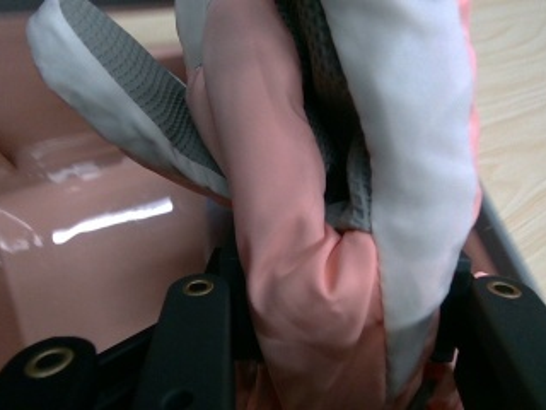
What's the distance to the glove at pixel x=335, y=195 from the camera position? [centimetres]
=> Depth: 7.9 cm.
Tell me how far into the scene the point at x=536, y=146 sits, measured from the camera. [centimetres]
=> Somewhere near 29.8 cm.
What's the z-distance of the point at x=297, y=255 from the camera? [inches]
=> I'd say 2.8 in.
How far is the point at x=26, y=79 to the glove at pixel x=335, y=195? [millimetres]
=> Around 140 mm, point to point.
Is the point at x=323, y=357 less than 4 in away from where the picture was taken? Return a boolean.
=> true
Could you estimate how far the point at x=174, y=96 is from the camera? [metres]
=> Somewhere near 0.090 m.
